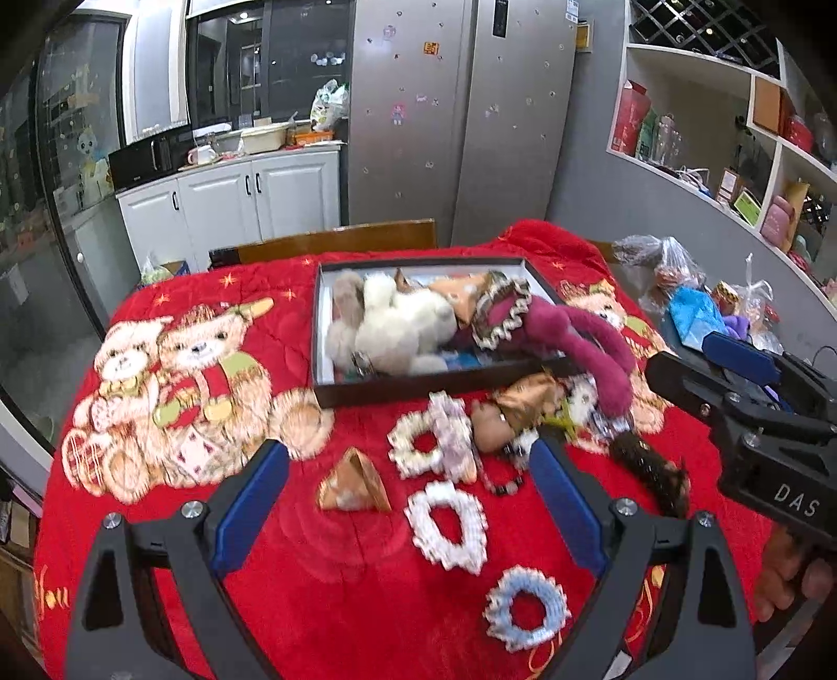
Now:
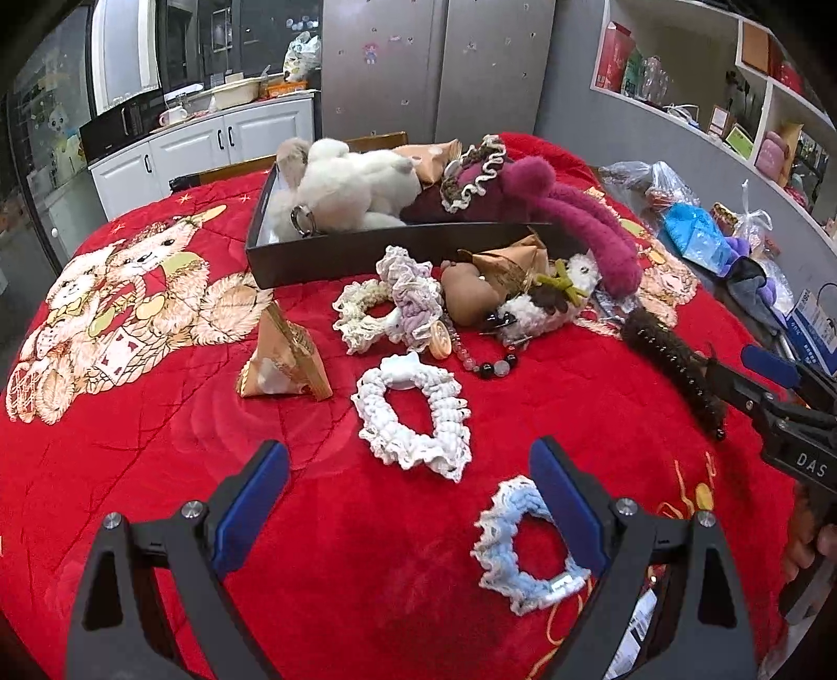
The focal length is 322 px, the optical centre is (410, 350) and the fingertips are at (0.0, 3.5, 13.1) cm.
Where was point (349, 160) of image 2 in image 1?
[400, 312]
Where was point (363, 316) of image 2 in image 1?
[412, 450]
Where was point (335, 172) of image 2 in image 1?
[391, 330]
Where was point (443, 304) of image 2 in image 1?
[471, 437]
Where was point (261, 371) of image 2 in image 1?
[341, 496]
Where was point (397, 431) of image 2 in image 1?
[438, 540]
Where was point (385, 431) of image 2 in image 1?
[431, 540]
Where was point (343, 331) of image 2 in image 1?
[397, 461]
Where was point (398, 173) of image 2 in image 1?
[440, 320]
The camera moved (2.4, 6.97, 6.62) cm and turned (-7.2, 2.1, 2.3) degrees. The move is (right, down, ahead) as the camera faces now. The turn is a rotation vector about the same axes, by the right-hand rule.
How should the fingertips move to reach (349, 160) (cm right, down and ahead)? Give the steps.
Match in image 1: (400, 312)
Lens distortion: too large to triangulate
Estimated depth ≈ 19.7 cm
Right of the camera ≈ -4.3 cm
Down from the camera ≈ -13.5 cm
From the fingertips = (right, down, depth) - fingertips = (-4.3, -13.5, 19.7) - (0.0, 3.5, 13.1) = (-4.3, -17.0, 6.6) cm
Between the fingers? no
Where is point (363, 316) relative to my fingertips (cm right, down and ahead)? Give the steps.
Match in image 1: (412, 450)
Lens distortion: small
Corrected for the turn = (412, 450) rotated by (7.2, -2.1, -2.3) degrees = (403, 407)
Shift in y = 407 - 316 = 91 px
Pixels from centre = 407 - 350 = 57 px
Depth = (focal length × move down - pixels from centre × move ahead) / shift = (322 × 6.97 - 57 × 6.62) / 91 = (2244.34 - 377.34) / 91 = 1867 / 91 = 20.5 cm
Right of the camera = (x - centre x) × depth / focal length = (363 - 410) × 20.5 / 322 = -3.0 cm
Down from the camera = (y - centre y) × depth / focal length = (316 - 350) × 20.5 / 322 = -2.2 cm
From the fingertips = (right, down, depth) - fingertips = (-3.0, -2.2, 20.5) - (0.0, 3.5, 13.1) = (-3.0, -5.7, 7.4) cm
Between the fingers? no
